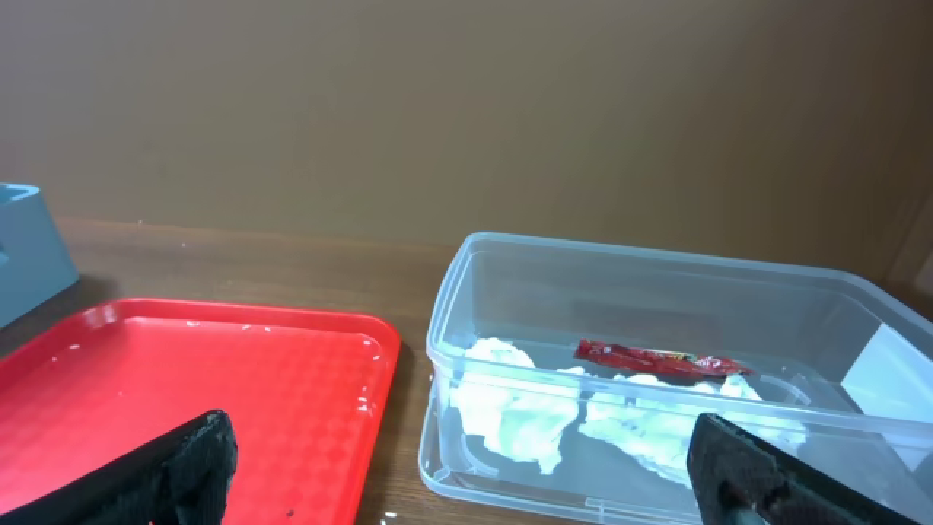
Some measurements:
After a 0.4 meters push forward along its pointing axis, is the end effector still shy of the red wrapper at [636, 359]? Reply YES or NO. NO
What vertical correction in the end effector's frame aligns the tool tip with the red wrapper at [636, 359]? down by 0.164 meters
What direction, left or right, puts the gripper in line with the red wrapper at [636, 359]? right
